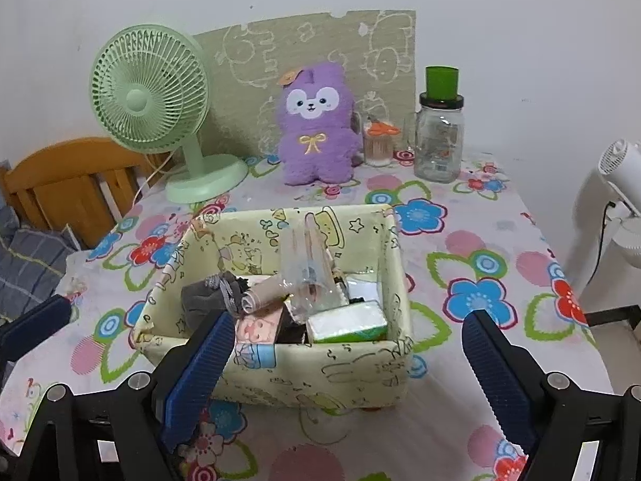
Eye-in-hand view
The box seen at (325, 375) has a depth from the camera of 18.7 centimeters.
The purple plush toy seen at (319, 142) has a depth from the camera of 50.6 centimeters.
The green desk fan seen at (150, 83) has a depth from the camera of 36.3 centimeters.
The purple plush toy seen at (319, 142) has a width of 12.3 centimeters.
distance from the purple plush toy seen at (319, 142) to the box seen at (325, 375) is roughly 39.3 centimeters
